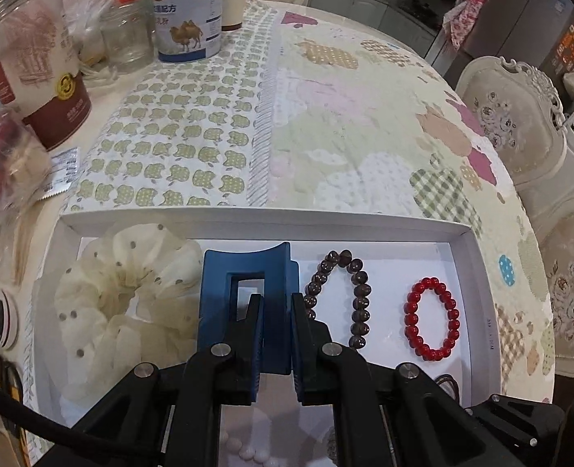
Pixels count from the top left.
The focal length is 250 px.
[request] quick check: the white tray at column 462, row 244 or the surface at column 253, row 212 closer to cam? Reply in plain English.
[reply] The surface at column 253, row 212 is closest.
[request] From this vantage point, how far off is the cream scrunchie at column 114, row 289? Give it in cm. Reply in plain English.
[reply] Roughly 10.9 centimeters from the viewpoint.
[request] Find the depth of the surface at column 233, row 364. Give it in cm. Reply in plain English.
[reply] The depth is 7.2 centimeters.
